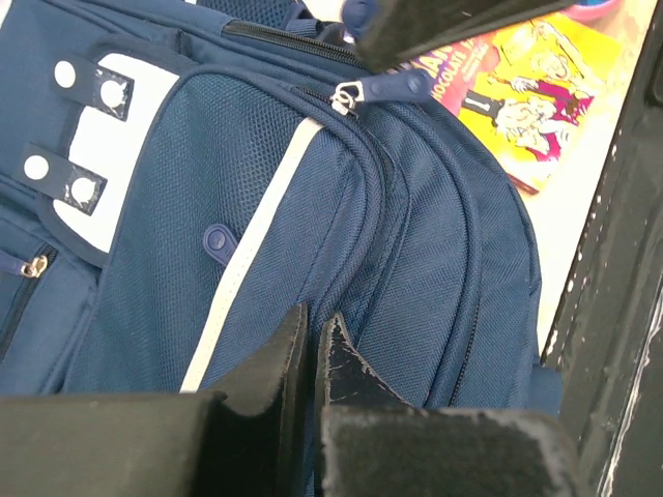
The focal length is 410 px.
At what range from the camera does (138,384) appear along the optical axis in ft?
0.63

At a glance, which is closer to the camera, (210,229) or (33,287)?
(210,229)

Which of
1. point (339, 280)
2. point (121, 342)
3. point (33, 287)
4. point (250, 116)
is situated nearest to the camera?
point (339, 280)

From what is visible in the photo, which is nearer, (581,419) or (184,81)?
(184,81)

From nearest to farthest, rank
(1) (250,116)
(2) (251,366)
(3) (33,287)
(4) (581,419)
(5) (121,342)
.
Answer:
1. (2) (251,366)
2. (1) (250,116)
3. (5) (121,342)
4. (3) (33,287)
5. (4) (581,419)

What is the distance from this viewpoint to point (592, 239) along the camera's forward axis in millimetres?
302

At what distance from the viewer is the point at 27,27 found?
9.28 inches

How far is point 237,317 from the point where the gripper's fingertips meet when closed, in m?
0.04

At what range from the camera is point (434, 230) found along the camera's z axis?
6.20 inches

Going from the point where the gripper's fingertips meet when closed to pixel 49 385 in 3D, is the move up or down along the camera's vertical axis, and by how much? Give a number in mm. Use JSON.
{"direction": "down", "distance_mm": 52}

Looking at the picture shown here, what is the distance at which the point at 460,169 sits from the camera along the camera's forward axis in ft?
0.53

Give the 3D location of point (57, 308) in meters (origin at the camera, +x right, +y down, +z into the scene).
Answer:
(-0.168, 0.034, 0.239)

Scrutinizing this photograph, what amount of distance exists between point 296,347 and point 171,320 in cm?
10.0

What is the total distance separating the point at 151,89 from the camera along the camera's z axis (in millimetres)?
204

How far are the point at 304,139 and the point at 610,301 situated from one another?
0.27 meters

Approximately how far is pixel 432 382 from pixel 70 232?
21.6 cm

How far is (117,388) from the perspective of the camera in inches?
7.89

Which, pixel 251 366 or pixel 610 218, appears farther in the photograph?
pixel 610 218

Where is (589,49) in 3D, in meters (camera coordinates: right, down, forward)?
(0.199, -0.160, 0.315)

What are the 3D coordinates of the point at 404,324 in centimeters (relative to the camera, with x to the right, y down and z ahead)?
(2.5, 2.7, 15.2)

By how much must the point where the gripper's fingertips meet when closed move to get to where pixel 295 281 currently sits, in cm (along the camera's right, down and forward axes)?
(-0.8, -1.3, 0.4)

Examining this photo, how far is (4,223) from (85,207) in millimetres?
68

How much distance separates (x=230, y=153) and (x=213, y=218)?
0.03 metres

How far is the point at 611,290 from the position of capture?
0.29m

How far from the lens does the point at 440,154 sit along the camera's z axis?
16.2cm

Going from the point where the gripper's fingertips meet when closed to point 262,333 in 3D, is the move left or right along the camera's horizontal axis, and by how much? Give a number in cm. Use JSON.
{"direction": "left", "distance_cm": 2.1}

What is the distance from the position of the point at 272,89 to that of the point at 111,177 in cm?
11.6
